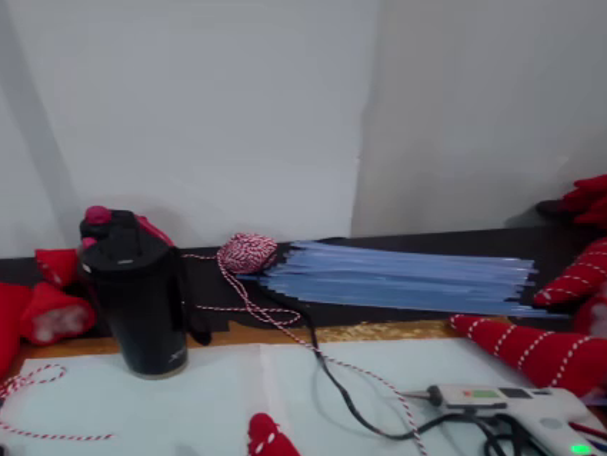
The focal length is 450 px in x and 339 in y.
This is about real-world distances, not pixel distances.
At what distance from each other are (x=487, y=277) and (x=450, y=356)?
0.677 feet

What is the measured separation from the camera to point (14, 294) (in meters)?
0.470

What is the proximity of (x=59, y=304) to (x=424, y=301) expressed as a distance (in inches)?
17.54

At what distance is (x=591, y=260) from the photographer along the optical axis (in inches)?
24.82

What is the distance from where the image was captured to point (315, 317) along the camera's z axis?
1.800 ft

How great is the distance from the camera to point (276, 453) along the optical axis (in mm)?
235

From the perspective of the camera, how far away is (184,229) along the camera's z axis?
0.713 meters

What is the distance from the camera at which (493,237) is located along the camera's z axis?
3.451 ft

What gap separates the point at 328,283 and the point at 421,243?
0.452 metres

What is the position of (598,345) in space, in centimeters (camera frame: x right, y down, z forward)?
(24.5, 13.6, 43.3)

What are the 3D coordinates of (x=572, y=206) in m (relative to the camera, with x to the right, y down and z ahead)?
(0.438, -0.039, 0.890)

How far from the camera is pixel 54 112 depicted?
1.887ft

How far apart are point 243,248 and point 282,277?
0.251 ft

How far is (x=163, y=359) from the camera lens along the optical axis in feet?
1.373

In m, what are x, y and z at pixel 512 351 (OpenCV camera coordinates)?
(0.199, 0.163, 0.477)

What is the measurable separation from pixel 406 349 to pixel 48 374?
384mm

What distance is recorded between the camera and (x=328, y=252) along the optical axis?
2.307ft

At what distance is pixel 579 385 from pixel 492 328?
9.6 cm
